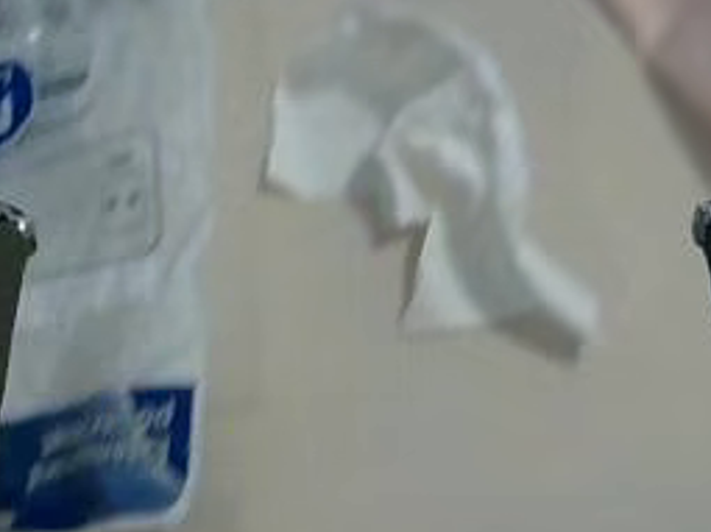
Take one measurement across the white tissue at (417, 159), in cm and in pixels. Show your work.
True size ≈ 14.6 cm
Endpoints: (313, 49), (585, 336)
Size in pixels = √((585 - 313)² + (336 - 49)²) = 395 px
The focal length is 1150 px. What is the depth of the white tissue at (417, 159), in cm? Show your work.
Depth = focal length × true size / size in pixels = 1150 × 14.6 / 395 = 42.5 cm
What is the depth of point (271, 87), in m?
0.434
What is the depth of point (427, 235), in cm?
38.6
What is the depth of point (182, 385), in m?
0.372
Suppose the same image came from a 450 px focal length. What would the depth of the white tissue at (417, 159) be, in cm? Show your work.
Depth = focal length × true size / size in pixels = 450 × 14.6 / 395 = 16.6 cm
